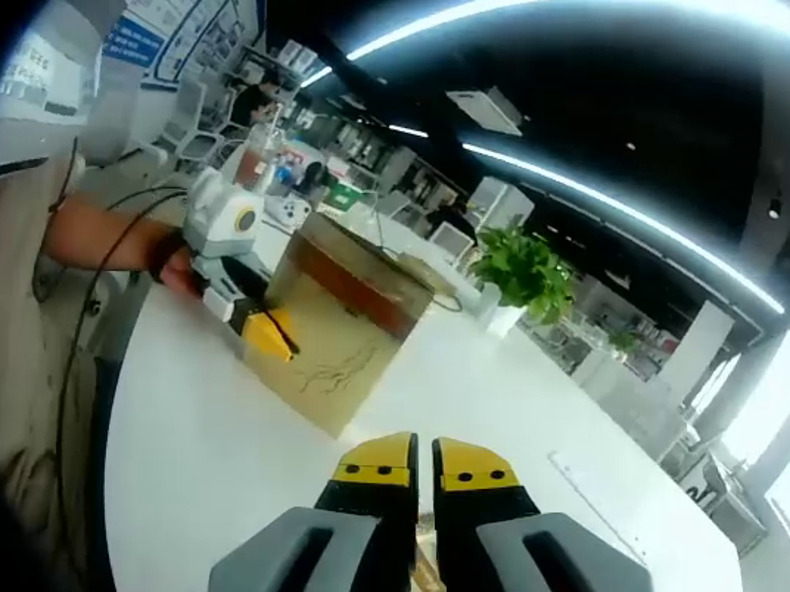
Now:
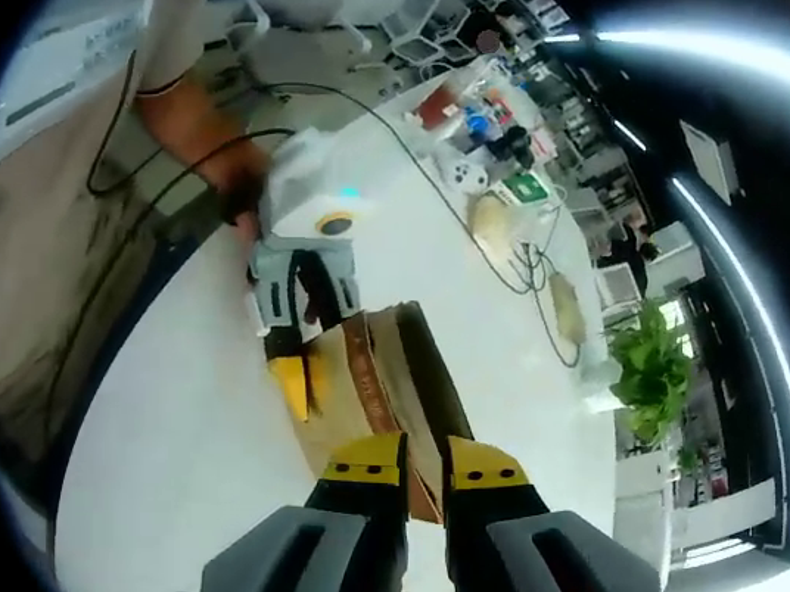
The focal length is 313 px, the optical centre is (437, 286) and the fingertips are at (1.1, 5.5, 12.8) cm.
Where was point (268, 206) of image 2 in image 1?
[195, 229]
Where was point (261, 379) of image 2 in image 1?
[235, 372]
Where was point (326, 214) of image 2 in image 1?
[240, 211]
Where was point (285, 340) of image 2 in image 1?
[247, 307]
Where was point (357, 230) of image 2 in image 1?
[258, 226]
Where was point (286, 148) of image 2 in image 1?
[196, 185]
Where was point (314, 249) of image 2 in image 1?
[233, 255]
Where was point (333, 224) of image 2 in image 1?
[246, 218]
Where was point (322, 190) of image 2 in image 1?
[233, 196]
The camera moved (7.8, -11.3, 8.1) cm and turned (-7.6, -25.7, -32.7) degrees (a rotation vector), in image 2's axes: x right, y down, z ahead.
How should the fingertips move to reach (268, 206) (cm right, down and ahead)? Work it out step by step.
Match in image 1: (195, 229)
Lens distortion: too large to triangulate
Estimated depth ≈ 19.2 cm
Right of the camera ≈ -11.9 cm
Down from the camera ≈ -5.6 cm
From the fingertips = (right, down, depth) - fingertips = (-11.9, -5.6, 19.2) - (1.1, 5.5, 12.8) = (-13.0, -11.1, 6.4) cm
Between the fingers? no
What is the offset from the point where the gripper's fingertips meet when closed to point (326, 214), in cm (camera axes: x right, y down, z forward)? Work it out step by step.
Match in image 1: (240, 211)
Lens distortion: too large to triangulate
Estimated depth ≈ 19.1 cm
Right of the camera ≈ -7.2 cm
Down from the camera ≈ -4.7 cm
From the fingertips = (right, down, depth) - fingertips = (-7.2, -4.7, 19.1) - (1.1, 5.5, 12.8) = (-8.3, -10.2, 6.3) cm
Between the fingers? no
